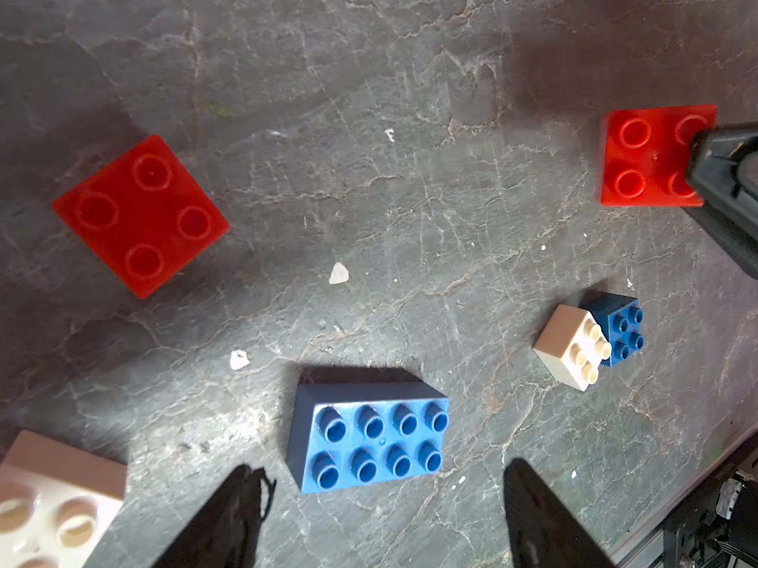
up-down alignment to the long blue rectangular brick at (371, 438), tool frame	down 4 cm
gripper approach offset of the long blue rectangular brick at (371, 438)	4 cm
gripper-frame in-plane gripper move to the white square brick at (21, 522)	left 9 cm and down 1 cm
